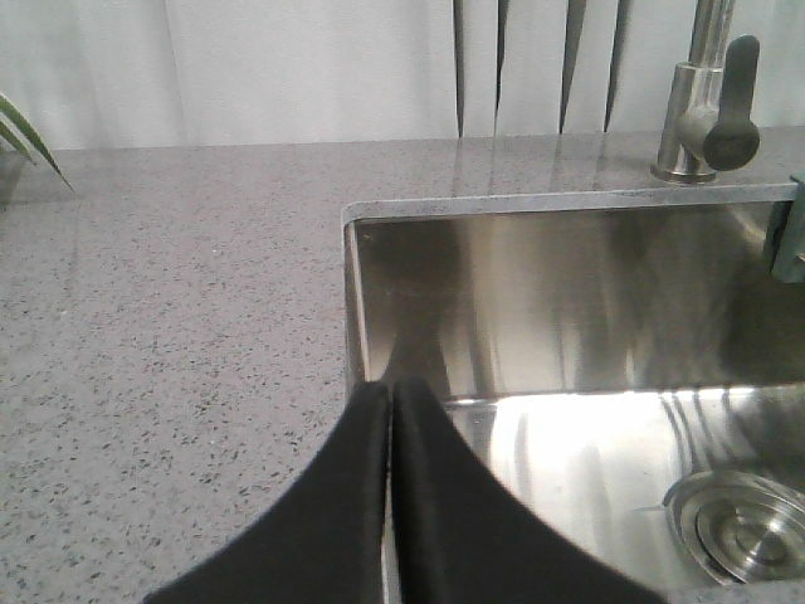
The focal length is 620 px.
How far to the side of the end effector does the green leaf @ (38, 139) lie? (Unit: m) 0.245m to the left
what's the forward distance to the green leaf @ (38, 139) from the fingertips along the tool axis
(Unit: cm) 36.2cm
